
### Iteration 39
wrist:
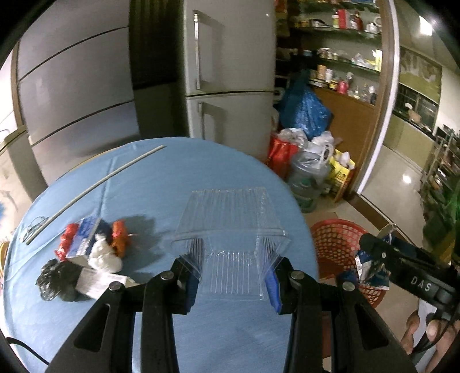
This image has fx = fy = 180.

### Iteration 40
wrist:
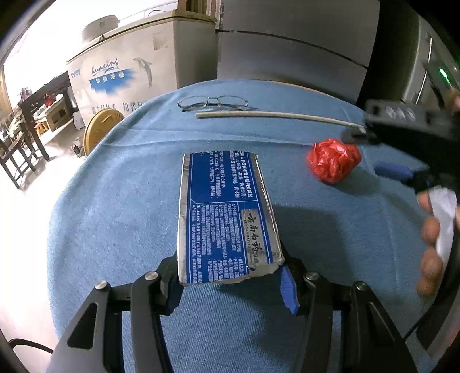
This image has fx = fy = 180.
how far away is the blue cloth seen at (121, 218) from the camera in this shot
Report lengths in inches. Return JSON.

{"result_in": 6.1}

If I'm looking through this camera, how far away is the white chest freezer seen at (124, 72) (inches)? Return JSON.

{"result_in": 27.5}

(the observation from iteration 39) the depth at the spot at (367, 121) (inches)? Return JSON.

{"result_in": 33.4}

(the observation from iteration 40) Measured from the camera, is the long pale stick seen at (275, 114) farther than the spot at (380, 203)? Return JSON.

{"result": true}

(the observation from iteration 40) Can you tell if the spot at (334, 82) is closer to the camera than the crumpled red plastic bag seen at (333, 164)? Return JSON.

{"result": false}

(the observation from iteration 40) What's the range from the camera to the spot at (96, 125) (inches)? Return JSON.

{"result_in": 27.7}

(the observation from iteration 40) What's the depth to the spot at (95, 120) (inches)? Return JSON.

{"result_in": 26.9}

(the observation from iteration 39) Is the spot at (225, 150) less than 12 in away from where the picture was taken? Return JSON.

{"result": false}

